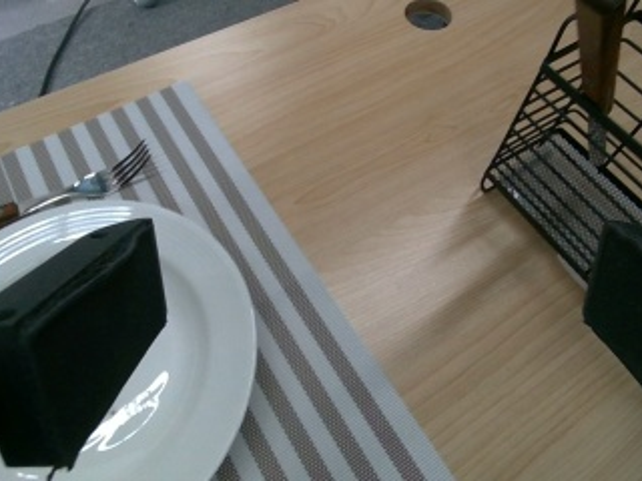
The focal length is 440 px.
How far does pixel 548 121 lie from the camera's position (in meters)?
0.337

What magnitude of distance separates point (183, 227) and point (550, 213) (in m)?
0.268

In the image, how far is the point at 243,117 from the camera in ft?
1.254

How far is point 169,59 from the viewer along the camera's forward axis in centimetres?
41.6

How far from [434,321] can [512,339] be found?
54 mm

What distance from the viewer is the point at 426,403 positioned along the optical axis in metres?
0.271

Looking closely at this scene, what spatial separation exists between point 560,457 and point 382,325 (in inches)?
5.28

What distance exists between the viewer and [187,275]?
11.16 inches

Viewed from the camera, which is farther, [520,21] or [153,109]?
[520,21]

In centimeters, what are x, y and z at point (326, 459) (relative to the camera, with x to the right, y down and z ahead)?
(0.3, 13.1, 25.8)

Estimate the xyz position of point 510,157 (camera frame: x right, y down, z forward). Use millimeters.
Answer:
(146, -64, 325)

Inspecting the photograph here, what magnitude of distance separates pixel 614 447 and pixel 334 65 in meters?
0.372

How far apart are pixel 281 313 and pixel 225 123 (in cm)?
17.9

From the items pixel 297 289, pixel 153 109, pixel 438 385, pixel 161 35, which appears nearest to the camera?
pixel 438 385

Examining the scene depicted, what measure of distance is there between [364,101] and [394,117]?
32mm

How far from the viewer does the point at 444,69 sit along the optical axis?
1.329ft

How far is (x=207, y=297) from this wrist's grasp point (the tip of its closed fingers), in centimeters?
18.9

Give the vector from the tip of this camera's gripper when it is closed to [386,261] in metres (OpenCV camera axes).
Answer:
(0.031, 0.013, 0.206)

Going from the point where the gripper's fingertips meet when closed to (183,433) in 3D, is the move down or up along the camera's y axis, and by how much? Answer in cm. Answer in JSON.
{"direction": "down", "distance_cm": 10.5}

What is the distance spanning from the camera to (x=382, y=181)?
0.349m

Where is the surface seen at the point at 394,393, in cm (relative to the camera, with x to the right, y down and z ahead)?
(4.7, 9.7, 27.4)

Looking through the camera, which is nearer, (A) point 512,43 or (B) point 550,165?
(B) point 550,165

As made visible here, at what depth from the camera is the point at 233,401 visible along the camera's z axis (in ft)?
0.795

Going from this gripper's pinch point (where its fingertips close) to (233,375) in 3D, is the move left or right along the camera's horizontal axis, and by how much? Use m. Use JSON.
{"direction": "left", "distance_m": 0.066}

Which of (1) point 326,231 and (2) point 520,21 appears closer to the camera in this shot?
(1) point 326,231

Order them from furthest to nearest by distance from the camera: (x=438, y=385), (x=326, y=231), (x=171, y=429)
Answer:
1. (x=326, y=231)
2. (x=438, y=385)
3. (x=171, y=429)

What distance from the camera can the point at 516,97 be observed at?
0.387 meters
